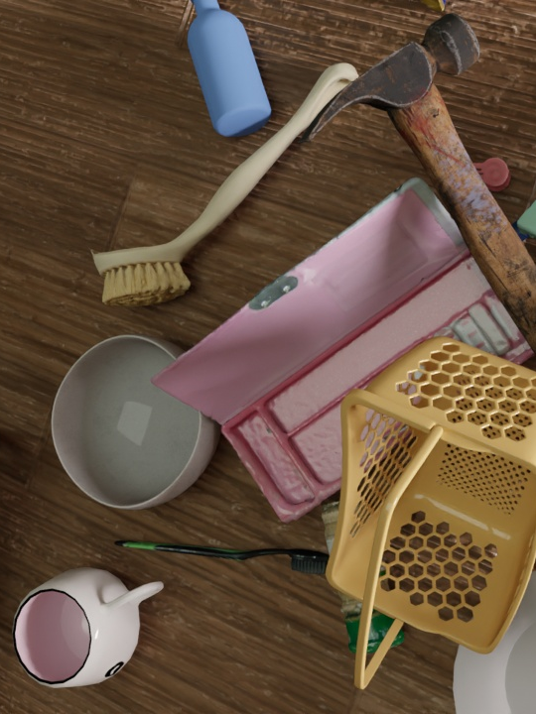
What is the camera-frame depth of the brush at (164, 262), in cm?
72.2
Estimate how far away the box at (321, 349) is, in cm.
64.7
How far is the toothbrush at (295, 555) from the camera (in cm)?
71.9
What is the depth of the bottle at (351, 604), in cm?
66.5
